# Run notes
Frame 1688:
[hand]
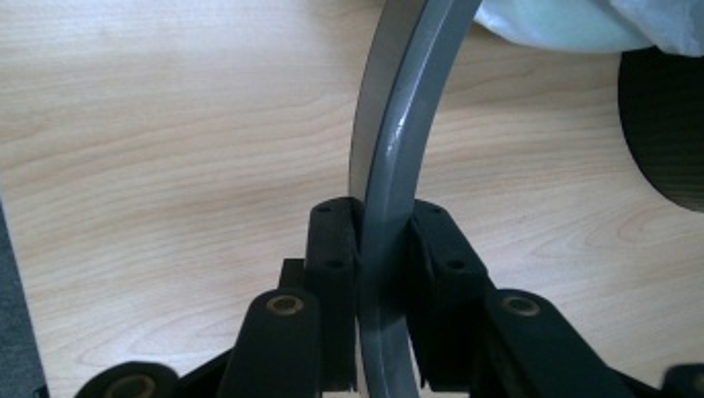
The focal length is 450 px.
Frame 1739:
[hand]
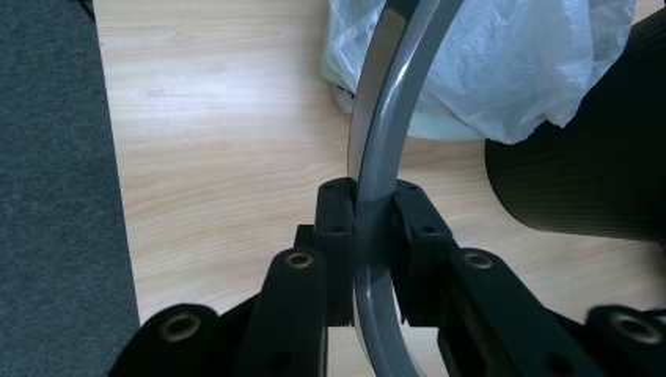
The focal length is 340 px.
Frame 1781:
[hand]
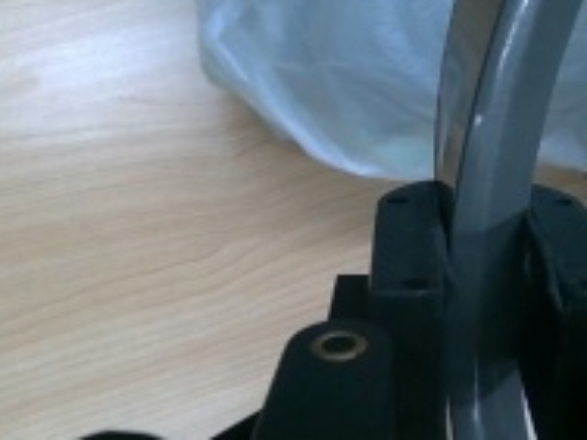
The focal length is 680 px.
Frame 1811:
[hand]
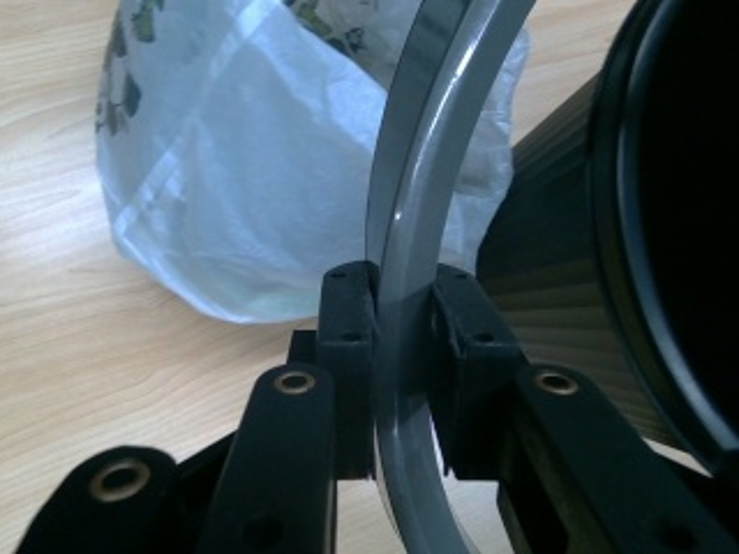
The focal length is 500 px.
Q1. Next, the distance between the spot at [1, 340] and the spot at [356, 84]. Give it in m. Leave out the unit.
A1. 0.326

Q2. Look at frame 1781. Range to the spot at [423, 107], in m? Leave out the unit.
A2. 0.295

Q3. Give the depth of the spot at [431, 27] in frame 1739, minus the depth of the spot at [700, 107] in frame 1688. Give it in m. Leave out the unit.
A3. -0.210

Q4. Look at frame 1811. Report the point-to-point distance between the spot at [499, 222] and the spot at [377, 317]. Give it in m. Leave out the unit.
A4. 0.197

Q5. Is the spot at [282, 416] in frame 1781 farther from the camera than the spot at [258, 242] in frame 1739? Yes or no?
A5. No.

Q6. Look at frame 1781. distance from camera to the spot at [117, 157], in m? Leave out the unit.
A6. 0.397

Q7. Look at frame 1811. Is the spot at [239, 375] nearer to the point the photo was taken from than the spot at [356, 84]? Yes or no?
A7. No.

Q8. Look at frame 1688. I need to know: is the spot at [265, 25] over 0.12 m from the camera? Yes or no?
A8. Yes.

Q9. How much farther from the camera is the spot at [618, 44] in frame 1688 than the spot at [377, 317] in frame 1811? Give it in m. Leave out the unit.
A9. 0.169

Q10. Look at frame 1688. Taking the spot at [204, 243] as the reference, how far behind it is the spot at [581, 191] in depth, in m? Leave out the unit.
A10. 0.073

